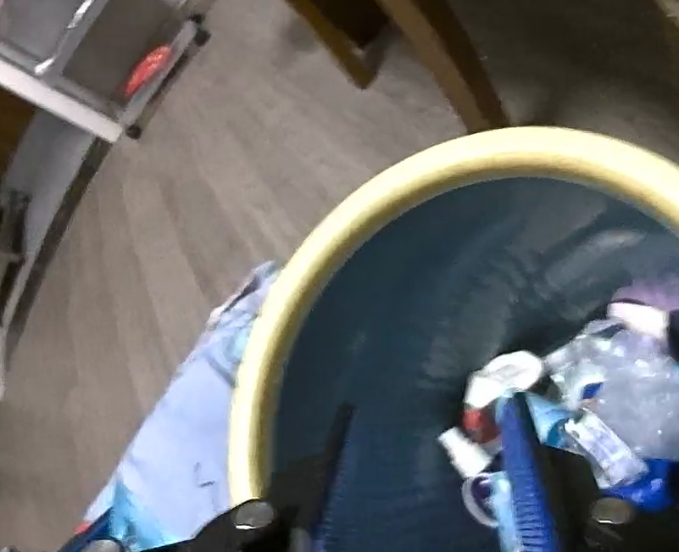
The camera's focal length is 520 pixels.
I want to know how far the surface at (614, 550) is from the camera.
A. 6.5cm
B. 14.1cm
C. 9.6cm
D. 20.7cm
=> A
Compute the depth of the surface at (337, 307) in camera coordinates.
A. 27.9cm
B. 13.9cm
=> A
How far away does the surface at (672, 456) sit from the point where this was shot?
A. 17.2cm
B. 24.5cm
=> B
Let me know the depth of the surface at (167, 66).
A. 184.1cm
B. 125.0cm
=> B
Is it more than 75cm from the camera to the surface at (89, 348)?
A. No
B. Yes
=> B
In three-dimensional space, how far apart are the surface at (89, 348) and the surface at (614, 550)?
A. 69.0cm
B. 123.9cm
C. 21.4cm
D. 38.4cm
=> B
